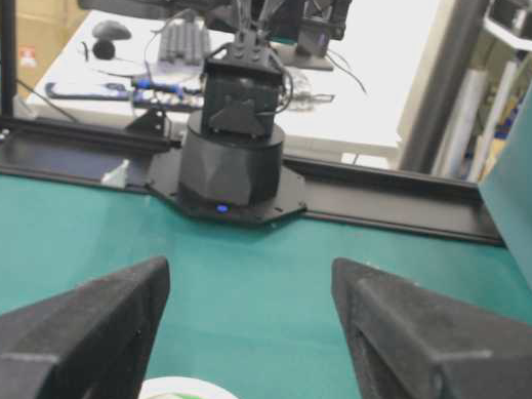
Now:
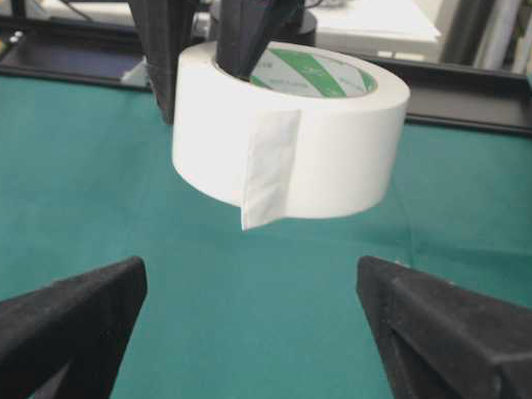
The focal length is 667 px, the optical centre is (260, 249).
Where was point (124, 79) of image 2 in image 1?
[104, 180]
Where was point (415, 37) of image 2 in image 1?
[377, 143]
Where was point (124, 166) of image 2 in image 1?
[101, 264]
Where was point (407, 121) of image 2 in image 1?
[366, 226]
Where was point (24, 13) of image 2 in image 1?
[11, 113]
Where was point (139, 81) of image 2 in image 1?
[119, 183]
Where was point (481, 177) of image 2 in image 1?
[432, 281]
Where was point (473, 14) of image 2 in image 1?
[435, 114]
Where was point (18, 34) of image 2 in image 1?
[5, 131]
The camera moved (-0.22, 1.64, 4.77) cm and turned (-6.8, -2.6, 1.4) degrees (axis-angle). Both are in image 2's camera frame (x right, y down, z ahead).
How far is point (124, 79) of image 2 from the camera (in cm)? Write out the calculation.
In image 1: (104, 180)
Lens distortion: small
Without the rotation = (104, 180) rotated by (6.8, 2.6, -1.4) degrees = (130, 103)
Parallax in y = 103 - 79 = 24 px
Pixels from centre = 103 - 249 = -146 px
Depth = (focal length * move down - pixels from centre * move ahead) / parallax = (667 * 1.64 - (-146) * 4.77) / 24 = (1093.88 - (-696.42)) / 24 = 1790.3 / 24 = 74.6 cm
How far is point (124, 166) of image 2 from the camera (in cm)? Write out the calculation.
In image 1: (101, 264)
Lens distortion: small
Without the rotation = (101, 264) rotated by (6.8, 2.6, -1.4) degrees = (132, 188)
Parallax in y = 188 - 166 = 22 px
Pixels from centre = 188 - 249 = -61 px
Depth = (focal length * move down - pixels from centre * move ahead) / parallax = (667 * 1.64 - (-61) * 4.77) / 22 = (1093.88 - (-290.97)) / 22 = 1384.85 / 22 = 62.9 cm
